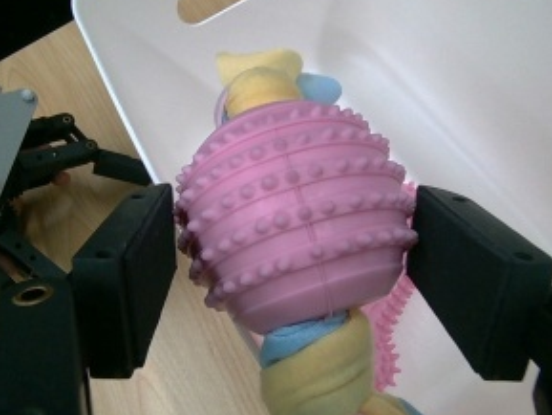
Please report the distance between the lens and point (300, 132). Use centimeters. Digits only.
8.5

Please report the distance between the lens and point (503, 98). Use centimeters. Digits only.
23.3

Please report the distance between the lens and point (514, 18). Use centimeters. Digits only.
20.2

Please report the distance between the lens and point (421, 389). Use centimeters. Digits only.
23.2

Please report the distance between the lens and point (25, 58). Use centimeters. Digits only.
36.9

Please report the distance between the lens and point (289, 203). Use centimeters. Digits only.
8.0

